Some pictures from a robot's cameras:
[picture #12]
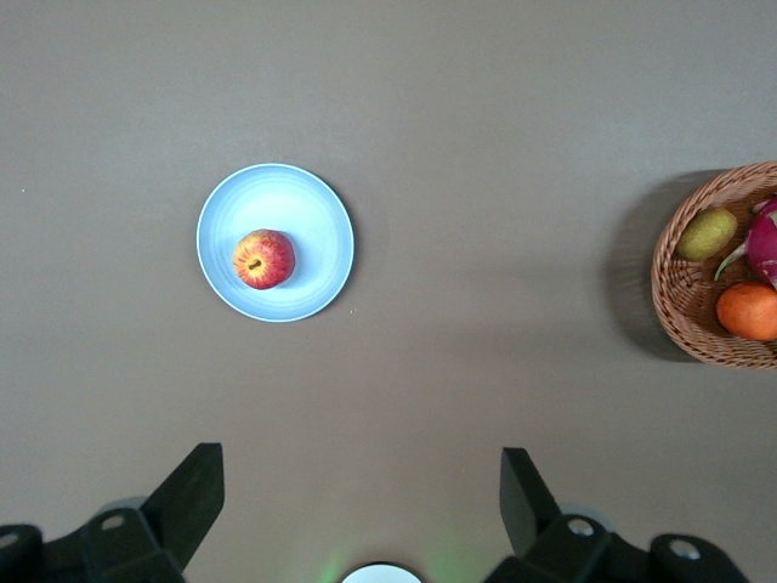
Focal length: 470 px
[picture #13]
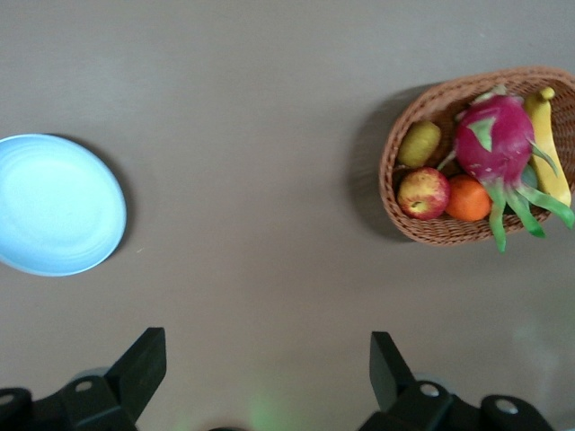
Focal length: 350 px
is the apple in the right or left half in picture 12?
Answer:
left
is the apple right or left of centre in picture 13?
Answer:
right
